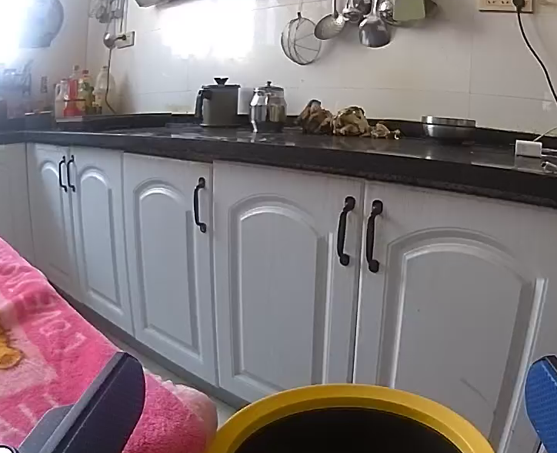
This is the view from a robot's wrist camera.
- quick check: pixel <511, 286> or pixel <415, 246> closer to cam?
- Pixel <511, 286>.
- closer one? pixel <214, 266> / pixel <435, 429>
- Pixel <435, 429>.
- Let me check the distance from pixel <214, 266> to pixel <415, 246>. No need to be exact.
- Roughly 0.52 meters.
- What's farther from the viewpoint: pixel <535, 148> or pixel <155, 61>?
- Pixel <155, 61>.
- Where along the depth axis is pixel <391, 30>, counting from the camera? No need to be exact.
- Roughly 1.30 meters.
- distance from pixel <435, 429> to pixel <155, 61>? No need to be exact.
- Roughly 2.02 meters.
